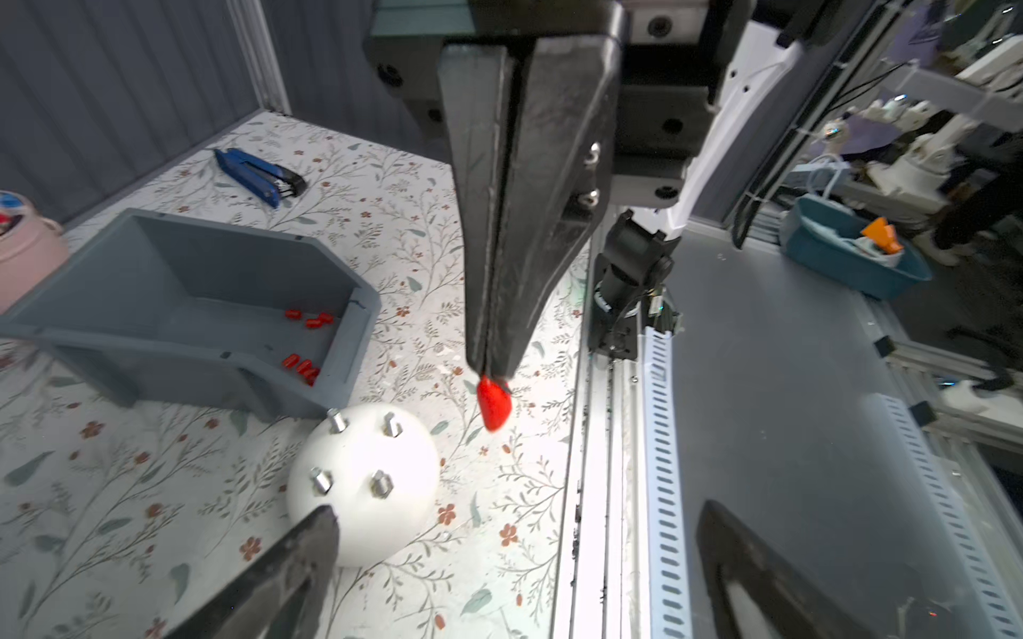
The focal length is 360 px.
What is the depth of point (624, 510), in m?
0.39
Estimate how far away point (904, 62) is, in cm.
53.2
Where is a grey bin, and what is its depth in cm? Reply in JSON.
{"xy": [157, 313], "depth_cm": 41.1}
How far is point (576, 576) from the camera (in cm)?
34.3
